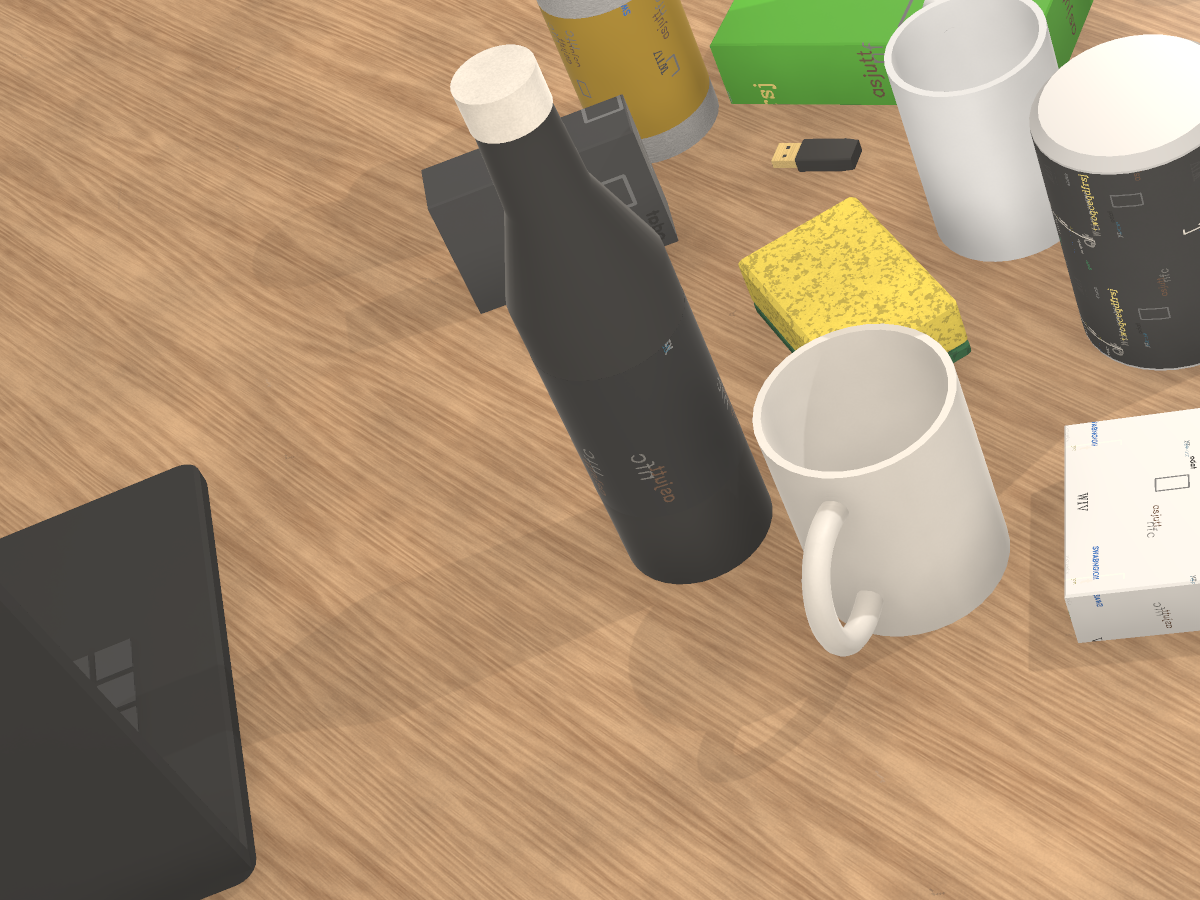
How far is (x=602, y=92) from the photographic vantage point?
43.60 inches

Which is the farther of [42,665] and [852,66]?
[852,66]

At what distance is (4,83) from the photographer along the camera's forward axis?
1.372 meters

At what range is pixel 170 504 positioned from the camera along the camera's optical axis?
3.487 feet

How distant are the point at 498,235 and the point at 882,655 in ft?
0.931

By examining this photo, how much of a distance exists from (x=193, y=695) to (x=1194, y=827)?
1.301 feet

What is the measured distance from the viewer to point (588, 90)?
1.112 meters

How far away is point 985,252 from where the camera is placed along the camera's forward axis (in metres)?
1.013

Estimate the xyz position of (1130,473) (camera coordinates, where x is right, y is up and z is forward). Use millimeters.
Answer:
(189, -8, 879)

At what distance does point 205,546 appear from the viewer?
1039mm

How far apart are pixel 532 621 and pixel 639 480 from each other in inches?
3.48

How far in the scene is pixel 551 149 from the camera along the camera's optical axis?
82.2 centimetres

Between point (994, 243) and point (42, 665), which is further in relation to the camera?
point (994, 243)

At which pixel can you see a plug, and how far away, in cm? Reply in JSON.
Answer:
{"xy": [818, 155], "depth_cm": 108.6}

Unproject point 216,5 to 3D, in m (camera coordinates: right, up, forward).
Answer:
(-0.210, 0.244, 1.354)

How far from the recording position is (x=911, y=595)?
88.1cm

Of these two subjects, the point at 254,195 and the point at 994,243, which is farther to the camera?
the point at 254,195

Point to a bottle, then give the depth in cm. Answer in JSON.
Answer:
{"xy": [613, 337], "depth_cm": 85.8}

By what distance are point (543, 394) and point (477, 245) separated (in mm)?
75
